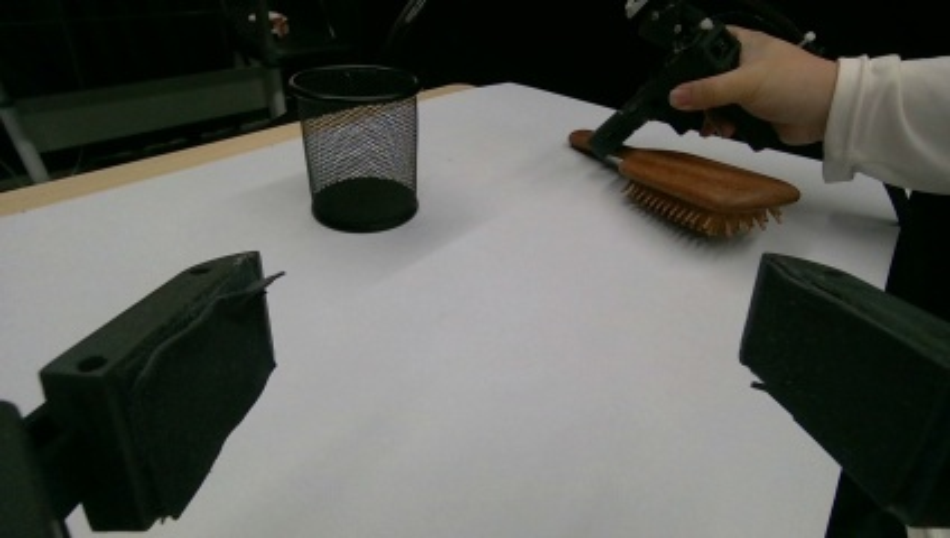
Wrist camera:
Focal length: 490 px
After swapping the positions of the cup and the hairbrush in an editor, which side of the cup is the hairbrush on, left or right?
left
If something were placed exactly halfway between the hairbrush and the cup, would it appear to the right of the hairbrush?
no
